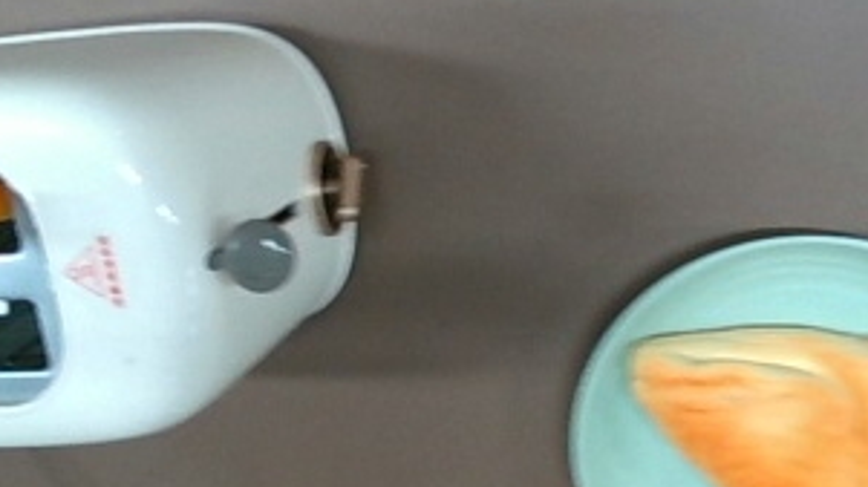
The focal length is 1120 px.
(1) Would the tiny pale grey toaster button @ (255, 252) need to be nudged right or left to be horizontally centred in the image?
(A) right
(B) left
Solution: (A)
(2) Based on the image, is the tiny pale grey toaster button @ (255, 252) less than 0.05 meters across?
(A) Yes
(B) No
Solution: (A)
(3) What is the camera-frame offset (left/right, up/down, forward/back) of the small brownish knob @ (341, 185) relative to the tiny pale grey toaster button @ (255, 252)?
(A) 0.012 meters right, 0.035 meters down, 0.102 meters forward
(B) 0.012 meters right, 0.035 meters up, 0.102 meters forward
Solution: (B)
